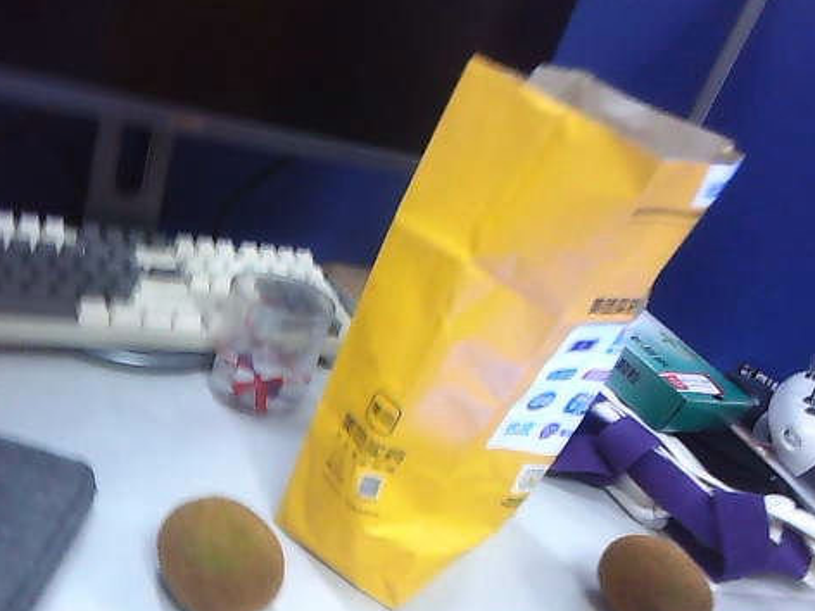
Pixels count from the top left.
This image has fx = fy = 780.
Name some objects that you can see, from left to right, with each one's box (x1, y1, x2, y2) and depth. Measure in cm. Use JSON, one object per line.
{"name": "clear glass cup", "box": [209, 273, 335, 414], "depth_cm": 55.6}
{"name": "yellow paper bag", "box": [278, 57, 739, 606], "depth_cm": 33.9}
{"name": "green box", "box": [608, 312, 755, 431], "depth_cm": 62.2}

